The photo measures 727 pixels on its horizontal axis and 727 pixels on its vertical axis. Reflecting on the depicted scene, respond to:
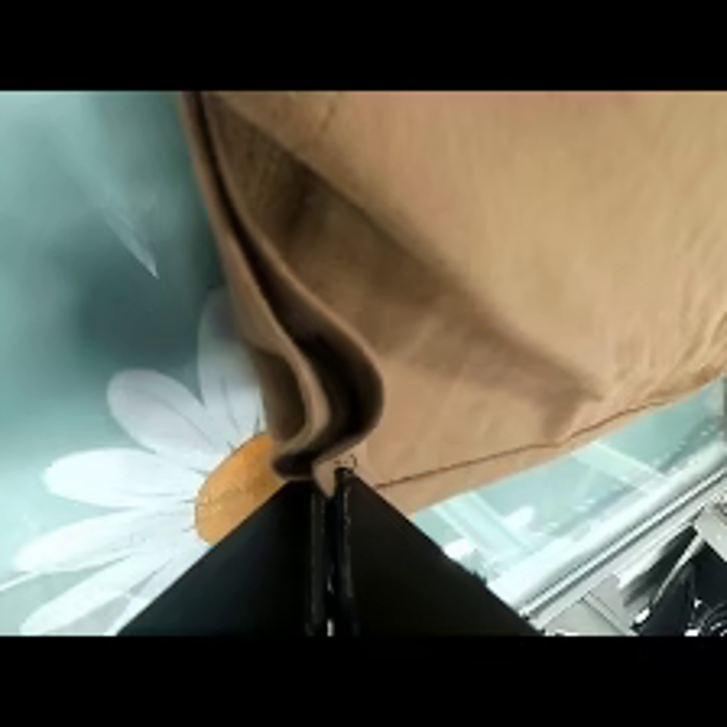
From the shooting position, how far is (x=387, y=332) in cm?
18.1

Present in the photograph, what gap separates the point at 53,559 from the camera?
0.159 metres

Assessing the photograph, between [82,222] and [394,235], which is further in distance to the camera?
[394,235]

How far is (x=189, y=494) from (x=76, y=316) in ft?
0.199

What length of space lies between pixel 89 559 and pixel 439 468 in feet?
0.385

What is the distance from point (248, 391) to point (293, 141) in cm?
5.8

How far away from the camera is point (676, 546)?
64.0 cm

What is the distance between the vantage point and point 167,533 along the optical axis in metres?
0.179

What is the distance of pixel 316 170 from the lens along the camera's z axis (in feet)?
0.455

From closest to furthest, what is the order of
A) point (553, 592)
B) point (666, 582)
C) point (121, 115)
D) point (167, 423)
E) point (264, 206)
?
point (121, 115)
point (264, 206)
point (167, 423)
point (553, 592)
point (666, 582)

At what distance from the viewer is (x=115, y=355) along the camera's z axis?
5.49 inches

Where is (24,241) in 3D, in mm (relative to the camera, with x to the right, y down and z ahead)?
(-47, -20, 116)

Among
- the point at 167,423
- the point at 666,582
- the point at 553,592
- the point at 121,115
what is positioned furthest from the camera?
the point at 666,582

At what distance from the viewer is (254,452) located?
0.600ft

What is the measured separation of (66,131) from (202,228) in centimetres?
3.1

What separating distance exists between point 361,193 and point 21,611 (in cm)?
11.1

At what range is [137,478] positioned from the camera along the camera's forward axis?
16.2cm

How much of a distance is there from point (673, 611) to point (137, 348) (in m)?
0.634

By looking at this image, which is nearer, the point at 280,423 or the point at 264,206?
the point at 264,206

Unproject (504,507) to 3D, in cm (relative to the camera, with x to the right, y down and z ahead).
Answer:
(6.9, 5.5, 32.4)

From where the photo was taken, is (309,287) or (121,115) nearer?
(121,115)

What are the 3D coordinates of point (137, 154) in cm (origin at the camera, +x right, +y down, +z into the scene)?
(-3.1, -3.4, 12.0)

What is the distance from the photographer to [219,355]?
15.7 cm
